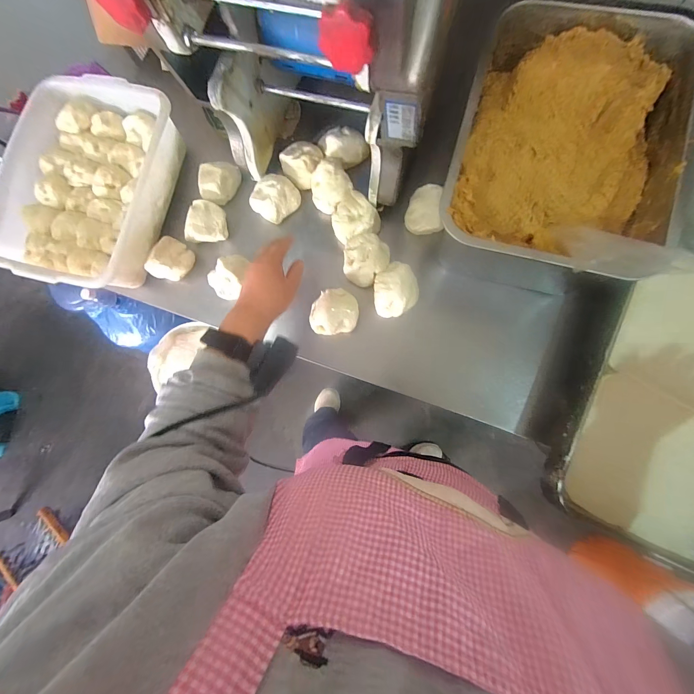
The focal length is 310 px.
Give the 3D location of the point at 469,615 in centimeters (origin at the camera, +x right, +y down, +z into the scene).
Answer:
(6.7, 14.8, 16.9)

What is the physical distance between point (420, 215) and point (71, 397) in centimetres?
171.6

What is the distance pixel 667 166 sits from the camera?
36.6cm

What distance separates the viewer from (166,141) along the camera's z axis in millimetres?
521

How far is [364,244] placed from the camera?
49.0 centimetres

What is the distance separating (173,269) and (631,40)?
723 millimetres

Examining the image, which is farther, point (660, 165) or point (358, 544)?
point (660, 165)

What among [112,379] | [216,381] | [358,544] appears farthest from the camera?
[112,379]

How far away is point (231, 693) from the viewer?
0.416ft

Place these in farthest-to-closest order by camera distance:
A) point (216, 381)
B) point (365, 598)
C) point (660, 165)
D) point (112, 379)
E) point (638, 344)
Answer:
point (112, 379) → point (638, 344) → point (660, 165) → point (216, 381) → point (365, 598)

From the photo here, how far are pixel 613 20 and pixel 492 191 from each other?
9.63 inches

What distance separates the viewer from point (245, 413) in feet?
1.164

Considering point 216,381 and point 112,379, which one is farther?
point 112,379

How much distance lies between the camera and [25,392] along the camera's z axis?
143.9cm

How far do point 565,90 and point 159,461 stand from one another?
2.086ft

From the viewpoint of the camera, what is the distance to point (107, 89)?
0.537 metres

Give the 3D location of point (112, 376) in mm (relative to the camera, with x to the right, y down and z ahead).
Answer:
(-1096, 140, 1435)

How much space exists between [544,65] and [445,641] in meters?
0.611

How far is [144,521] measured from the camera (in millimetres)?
177

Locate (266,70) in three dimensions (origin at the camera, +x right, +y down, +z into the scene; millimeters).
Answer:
(-121, -419, 466)

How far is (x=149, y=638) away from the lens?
129 millimetres

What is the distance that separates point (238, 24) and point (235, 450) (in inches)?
21.40

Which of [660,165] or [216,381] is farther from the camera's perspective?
[660,165]
